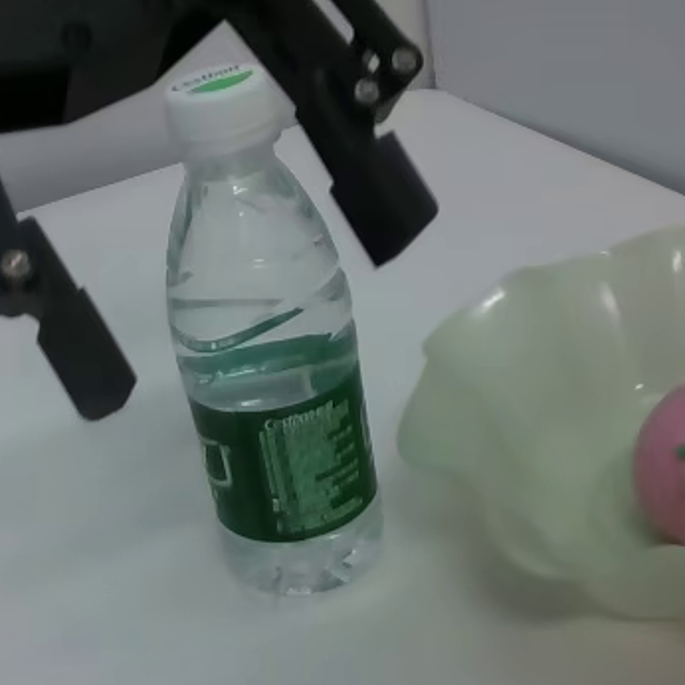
What gripper opening do I need for the bottle? Give it in metres. Round it. Digits only.
0.06
The bottle or the fruit plate, farther from camera?
fruit plate
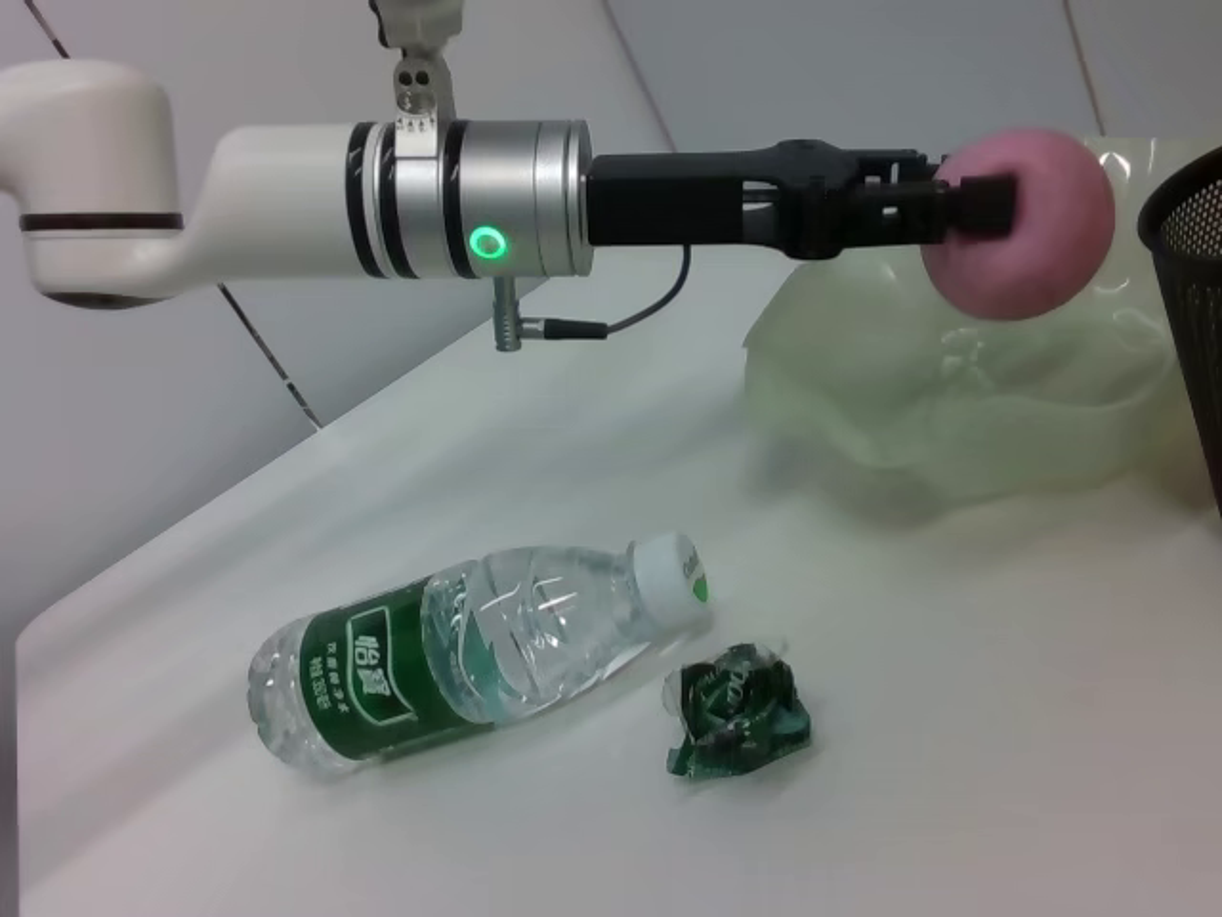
What gripper opening do I need for the plastic scrap? Give it in metres. Round it. Digits only.
0.04
